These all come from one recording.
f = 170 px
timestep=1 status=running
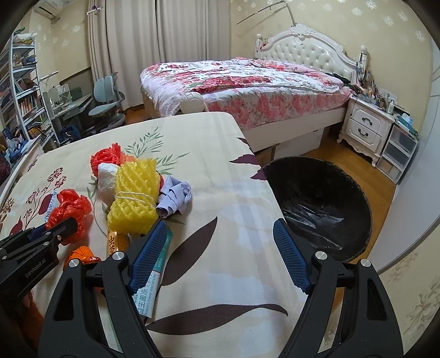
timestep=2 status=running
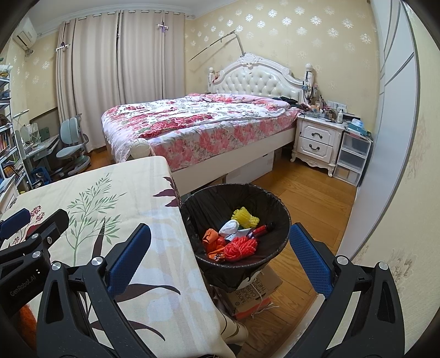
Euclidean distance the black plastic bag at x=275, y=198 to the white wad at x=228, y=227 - 14.4 centimeters
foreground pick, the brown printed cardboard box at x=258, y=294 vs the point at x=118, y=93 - the brown printed cardboard box at x=258, y=294
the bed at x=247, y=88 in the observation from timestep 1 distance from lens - 71.8 centimeters
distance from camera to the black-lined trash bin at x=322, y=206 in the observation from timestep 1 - 38.2 centimeters
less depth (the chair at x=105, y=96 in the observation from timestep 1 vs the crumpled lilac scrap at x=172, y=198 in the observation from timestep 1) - the crumpled lilac scrap
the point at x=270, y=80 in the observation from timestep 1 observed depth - 83.7 centimeters
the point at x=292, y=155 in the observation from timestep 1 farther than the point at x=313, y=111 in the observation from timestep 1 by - 25.6 centimeters
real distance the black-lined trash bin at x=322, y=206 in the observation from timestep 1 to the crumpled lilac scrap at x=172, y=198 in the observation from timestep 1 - 38.6 centimeters
